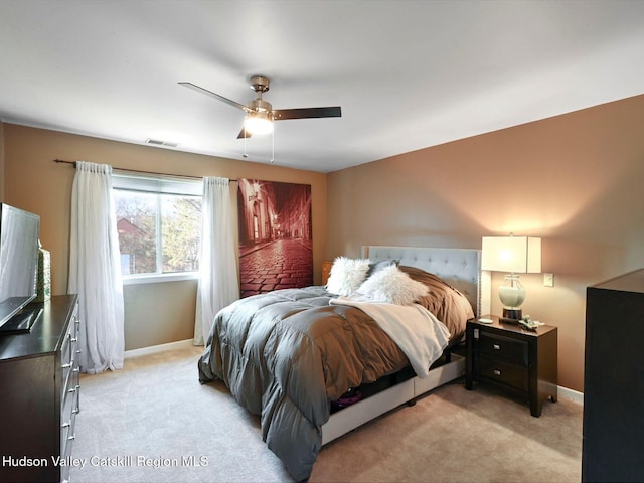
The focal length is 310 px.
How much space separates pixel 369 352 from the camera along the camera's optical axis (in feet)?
7.19

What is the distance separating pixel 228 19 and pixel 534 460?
3133 mm

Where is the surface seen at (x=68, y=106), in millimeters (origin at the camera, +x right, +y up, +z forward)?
(-2153, 1151, 2613)

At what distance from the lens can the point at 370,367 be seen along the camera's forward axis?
217cm

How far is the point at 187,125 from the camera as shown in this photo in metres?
3.06

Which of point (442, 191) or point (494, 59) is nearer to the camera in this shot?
point (494, 59)

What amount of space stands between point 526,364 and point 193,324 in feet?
12.3

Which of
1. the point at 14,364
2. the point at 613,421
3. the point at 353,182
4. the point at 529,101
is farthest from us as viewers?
the point at 353,182

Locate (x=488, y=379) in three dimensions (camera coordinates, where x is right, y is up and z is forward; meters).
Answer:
(1.49, -1.24, 2.76)

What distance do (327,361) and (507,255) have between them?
1.91 m

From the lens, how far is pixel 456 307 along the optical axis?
9.82 ft

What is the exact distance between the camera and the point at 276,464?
1912mm

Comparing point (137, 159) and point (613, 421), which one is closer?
point (613, 421)

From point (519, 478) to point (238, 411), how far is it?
196cm

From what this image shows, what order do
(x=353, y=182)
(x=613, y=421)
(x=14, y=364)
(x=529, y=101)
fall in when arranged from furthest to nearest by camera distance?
1. (x=353, y=182)
2. (x=529, y=101)
3. (x=14, y=364)
4. (x=613, y=421)

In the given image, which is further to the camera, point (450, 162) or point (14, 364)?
point (450, 162)

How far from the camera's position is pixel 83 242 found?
129 inches

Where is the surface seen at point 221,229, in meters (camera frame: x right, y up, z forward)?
(-1.37, 0.16, 4.19)

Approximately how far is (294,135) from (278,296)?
1.75 meters

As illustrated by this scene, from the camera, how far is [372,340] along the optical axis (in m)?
2.24

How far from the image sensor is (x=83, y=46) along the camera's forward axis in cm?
181

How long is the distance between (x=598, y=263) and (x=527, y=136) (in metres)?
1.31

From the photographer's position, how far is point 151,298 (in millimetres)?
3824
